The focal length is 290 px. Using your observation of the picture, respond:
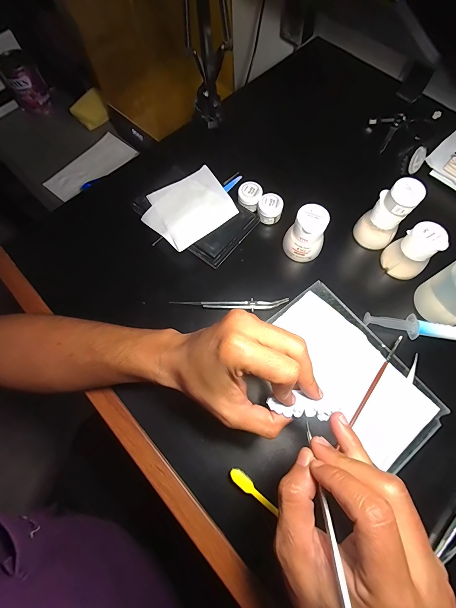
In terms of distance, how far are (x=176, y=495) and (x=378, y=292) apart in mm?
374

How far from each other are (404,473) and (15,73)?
1.088 meters

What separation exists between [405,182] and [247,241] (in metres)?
0.190

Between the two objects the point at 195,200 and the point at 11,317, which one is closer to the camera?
the point at 11,317

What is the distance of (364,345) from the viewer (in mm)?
333

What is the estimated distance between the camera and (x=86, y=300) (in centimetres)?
53.7

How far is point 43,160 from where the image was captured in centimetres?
100.9

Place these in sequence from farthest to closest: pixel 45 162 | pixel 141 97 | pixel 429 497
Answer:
1. pixel 45 162
2. pixel 141 97
3. pixel 429 497

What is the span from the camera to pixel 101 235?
48.4 cm

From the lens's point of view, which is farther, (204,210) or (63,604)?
(204,210)

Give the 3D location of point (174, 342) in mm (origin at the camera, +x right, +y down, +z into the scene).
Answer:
(-48, 35, 259)

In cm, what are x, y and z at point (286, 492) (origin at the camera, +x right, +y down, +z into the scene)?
(3.8, 12.3, 18.6)

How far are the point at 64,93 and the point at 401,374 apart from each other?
100.9 centimetres

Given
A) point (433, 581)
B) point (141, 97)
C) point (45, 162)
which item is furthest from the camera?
point (45, 162)

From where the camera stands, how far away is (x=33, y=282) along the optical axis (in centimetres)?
47.0

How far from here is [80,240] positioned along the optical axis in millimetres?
472

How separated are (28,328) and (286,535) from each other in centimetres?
28.1

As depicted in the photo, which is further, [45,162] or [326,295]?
[45,162]

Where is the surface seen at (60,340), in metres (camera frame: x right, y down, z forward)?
(-0.160, 0.035, 0.273)

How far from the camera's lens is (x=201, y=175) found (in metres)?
0.403

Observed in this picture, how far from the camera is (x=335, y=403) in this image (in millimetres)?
312

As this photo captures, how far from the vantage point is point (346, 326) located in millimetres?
343

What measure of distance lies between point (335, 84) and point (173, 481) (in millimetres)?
549
